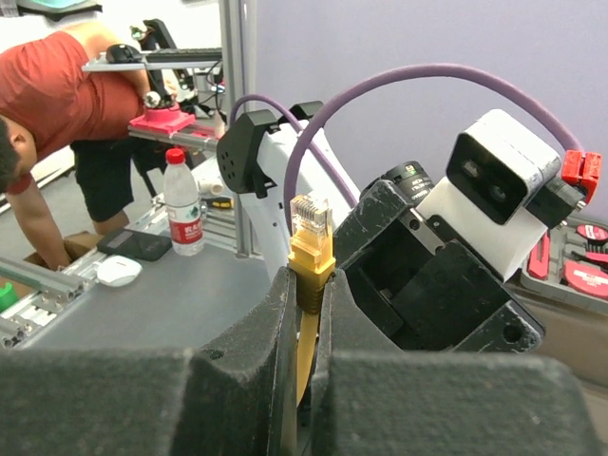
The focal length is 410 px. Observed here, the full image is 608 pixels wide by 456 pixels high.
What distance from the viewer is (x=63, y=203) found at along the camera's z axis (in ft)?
8.203

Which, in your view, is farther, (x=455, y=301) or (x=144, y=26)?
(x=144, y=26)

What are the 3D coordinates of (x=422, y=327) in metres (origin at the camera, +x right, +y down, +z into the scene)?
(0.061, 0.051, 0.210)

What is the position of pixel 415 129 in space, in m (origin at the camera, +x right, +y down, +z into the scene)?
(0.184, -0.161, 0.665)

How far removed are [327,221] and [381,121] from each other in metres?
0.600

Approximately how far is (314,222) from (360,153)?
24.66 inches

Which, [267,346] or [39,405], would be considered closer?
[39,405]

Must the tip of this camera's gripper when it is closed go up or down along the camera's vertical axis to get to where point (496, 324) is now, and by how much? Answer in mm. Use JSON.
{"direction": "down", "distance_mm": 26}

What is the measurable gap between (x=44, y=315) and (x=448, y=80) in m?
0.782

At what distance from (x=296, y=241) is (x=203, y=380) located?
93 millimetres

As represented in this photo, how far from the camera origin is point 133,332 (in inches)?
28.25

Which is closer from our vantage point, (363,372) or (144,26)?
(363,372)

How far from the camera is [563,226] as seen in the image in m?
0.612

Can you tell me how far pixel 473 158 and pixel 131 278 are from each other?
75.6 cm

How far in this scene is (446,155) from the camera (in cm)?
66.5

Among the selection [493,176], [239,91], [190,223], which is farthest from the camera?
[190,223]

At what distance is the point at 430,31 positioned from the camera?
23.19 inches

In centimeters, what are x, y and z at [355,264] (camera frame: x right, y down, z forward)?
(2.8, 1.9, 21.7)

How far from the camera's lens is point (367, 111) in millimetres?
684

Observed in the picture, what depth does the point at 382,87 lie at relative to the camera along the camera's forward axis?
655mm

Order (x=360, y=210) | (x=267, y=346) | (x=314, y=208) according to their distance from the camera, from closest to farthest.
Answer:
1. (x=267, y=346)
2. (x=314, y=208)
3. (x=360, y=210)

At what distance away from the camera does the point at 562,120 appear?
0.569 meters

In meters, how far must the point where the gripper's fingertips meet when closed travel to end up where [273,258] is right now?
0.353

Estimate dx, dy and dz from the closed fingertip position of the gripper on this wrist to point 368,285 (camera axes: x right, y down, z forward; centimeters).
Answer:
(3.1, 1.4, 7.7)

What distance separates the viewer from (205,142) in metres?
1.330

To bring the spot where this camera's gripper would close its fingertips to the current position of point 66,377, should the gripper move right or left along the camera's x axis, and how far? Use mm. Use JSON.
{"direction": "left", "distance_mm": 23}

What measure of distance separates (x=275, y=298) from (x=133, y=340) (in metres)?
0.673
